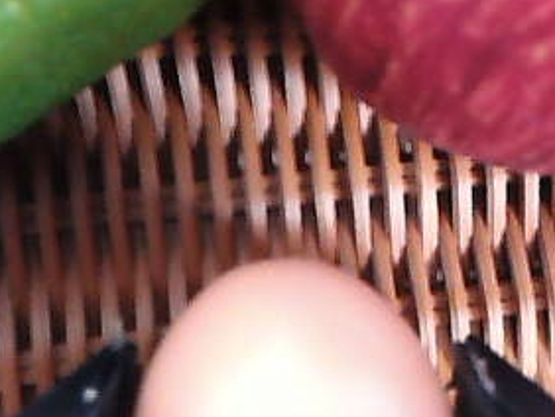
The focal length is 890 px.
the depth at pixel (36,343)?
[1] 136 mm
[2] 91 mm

1

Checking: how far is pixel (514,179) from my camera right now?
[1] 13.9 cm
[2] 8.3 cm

1

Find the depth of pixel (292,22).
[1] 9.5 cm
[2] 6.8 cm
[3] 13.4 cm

3

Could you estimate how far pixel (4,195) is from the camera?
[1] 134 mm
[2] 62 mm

1

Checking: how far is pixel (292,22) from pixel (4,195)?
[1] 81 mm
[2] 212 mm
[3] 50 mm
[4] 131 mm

3

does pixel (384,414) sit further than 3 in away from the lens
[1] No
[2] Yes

2

